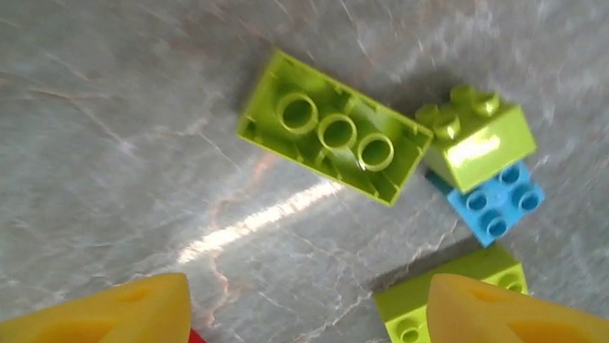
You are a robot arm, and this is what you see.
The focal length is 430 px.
If you index the photo as a matrix with rows counted from the top, does the light blue brick at pixel (496, 200) sit in a later row than the long lime brick at pixel (332, 128)?
=> Yes.
Suppose a robot must pull the light blue brick at pixel (496, 200), not push it, so it lines up with the image centre. Which side of the light blue brick at pixel (496, 200) should the gripper hold, right or left?
=> Left.
To bring the small lime brick at pixel (477, 137) horizontally closer to the long lime brick at pixel (332, 128), is moving it rightward in the image the wrong way?
=> Yes.
If a laser pointer's dot moved from the small lime brick at pixel (477, 137) to the long lime brick at pixel (332, 128) on a screen displaying this picture, would it travel right or left?
=> Left.
Reading the photo row by row from the bottom, which of the light blue brick at pixel (496, 200) or the small lime brick at pixel (477, 137) would you reach first?
=> The light blue brick.
